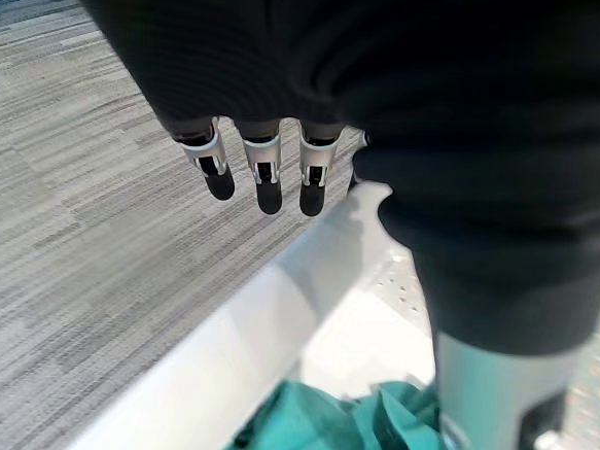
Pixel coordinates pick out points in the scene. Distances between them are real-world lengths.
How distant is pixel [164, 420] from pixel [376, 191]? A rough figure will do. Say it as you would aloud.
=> Ten centimetres
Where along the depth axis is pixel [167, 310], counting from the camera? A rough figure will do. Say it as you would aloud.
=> Fifty-seven centimetres
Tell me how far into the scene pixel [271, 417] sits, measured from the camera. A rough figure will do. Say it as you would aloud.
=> Thirteen centimetres
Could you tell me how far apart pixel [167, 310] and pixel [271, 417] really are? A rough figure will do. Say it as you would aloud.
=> Fifty centimetres
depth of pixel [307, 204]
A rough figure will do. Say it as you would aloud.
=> Eighteen centimetres
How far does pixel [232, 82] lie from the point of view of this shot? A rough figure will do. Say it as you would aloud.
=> Seven centimetres
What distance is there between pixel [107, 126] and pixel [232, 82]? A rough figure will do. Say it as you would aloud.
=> Eighty-three centimetres
